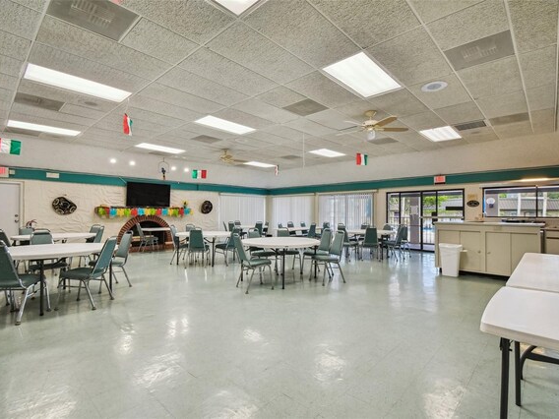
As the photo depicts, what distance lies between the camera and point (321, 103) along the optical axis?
5325 millimetres

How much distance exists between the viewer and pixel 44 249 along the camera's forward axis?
412 cm

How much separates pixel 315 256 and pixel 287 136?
356cm

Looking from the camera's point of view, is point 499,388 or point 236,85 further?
point 236,85

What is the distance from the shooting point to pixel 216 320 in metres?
3.44

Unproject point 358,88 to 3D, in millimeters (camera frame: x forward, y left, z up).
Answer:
(4706, -1310, 2001)

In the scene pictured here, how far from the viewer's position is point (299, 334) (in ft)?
9.80

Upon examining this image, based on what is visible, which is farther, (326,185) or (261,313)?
(326,185)

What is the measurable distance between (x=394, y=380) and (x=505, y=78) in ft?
15.0

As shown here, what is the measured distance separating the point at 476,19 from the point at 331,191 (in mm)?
9040

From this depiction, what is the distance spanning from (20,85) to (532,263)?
7.26 m

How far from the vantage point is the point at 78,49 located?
3693mm

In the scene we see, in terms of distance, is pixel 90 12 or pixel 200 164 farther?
pixel 200 164

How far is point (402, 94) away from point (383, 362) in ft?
14.0

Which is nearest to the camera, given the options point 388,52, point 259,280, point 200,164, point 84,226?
point 388,52

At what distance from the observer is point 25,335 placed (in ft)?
10.1

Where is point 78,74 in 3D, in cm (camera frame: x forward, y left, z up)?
(432, 292, 197)

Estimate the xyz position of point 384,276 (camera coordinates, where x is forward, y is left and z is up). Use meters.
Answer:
(5.67, -2.09, -1.34)

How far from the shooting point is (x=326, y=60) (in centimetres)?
382

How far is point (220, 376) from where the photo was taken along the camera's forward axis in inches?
88.6

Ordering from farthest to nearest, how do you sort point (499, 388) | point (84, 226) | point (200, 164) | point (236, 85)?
point (200, 164)
point (84, 226)
point (236, 85)
point (499, 388)

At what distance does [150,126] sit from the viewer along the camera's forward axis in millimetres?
6876

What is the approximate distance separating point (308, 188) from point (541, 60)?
9375mm
